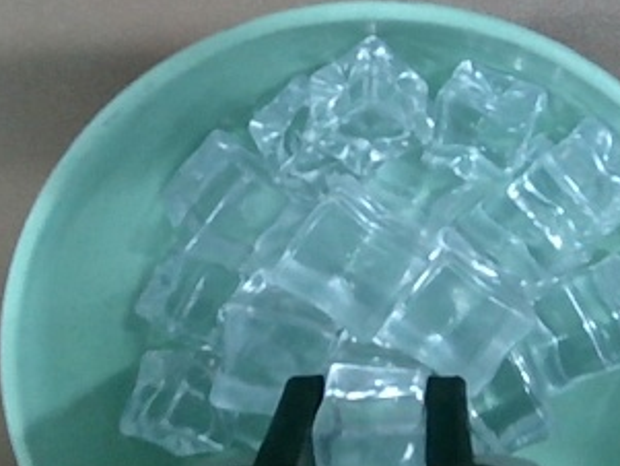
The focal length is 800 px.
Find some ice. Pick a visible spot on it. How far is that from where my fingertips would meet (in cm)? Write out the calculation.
Where the fingertips would meet: pixel (372, 421), depth ≈ 16.4 cm
Ice: pixel (169, 415), depth ≈ 16.7 cm
Forward = object depth - fingertip depth = 16.7 - 16.4 = 0.3 cm
Right of the fingertips ≈ -4.3 cm
Down from the fingertips ≈ 0.0 cm
Distance = √(forward² + right² + down²) = √(0.3² + (-4.3)² + 0.0²) = 4.3 cm
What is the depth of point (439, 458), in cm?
12.7
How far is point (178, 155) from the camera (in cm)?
16.0
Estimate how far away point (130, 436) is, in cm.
16.4
